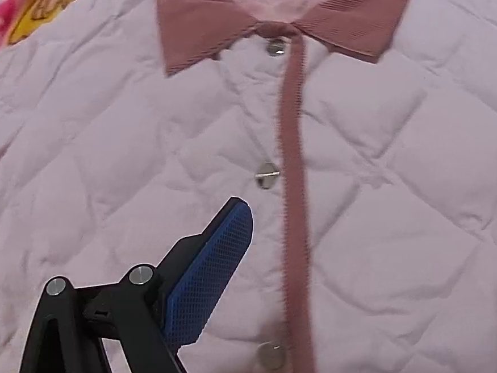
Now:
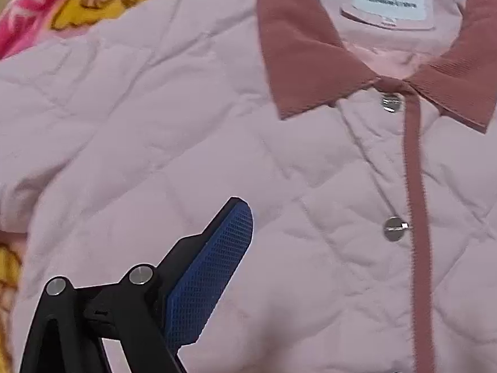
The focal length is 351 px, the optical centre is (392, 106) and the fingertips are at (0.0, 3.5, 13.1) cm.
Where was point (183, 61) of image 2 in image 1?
[95, 42]
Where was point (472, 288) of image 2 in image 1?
[365, 242]
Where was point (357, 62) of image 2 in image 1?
[241, 13]
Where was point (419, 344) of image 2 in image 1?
[292, 307]
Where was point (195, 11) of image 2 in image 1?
out of view
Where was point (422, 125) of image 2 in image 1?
[306, 64]
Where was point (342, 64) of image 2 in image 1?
[226, 16]
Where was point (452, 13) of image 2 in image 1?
out of view
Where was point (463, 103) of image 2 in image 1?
[351, 35]
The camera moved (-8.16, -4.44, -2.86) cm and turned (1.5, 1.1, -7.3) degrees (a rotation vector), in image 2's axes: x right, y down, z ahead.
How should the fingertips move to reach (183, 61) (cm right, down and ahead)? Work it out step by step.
Same point in image 1: (95, 42)
Lens distortion: too large to triangulate
Estimated depth ≈ 23.8 cm
Right of the camera ≈ -16.4 cm
Down from the camera ≈ -3.5 cm
Offset = (right, down, depth) − fingertips = (-16.4, -3.5, 23.8) − (0.0, 3.5, 13.1) = (-16.4, -7.0, 10.7) cm
Between the fingers? no
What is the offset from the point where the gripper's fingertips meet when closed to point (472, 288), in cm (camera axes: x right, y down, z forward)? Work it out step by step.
Same point in image 1: (365, 242)
Lens distortion: too large to triangulate
Estimated depth ≈ 20.1 cm
Right of the camera ≈ 5.1 cm
Down from the camera ≈ 11.8 cm
Offset = (right, down, depth) − fingertips = (5.1, 11.8, 20.1) − (0.0, 3.5, 13.1) = (5.1, 8.3, 7.0) cm
Between the fingers? no
